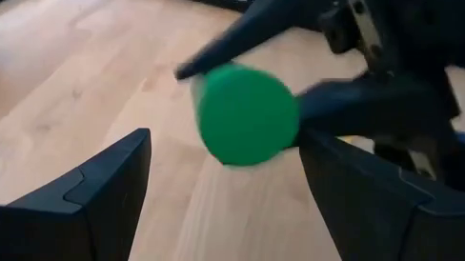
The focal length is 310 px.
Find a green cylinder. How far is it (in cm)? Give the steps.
Location: (246, 104)
Endpoints: (199, 130), (292, 95)
Size in pixels = sqrt((292 - 199)^2 + (130 - 95)^2) = 99 px
Real size ≈ 3.0 cm
Distance from the camera = focal length * real size / size in pixels = 310 * 3.0 / 99 = 9.4 cm
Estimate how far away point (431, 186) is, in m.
0.065
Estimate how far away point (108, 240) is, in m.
0.071
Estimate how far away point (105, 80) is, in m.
0.340
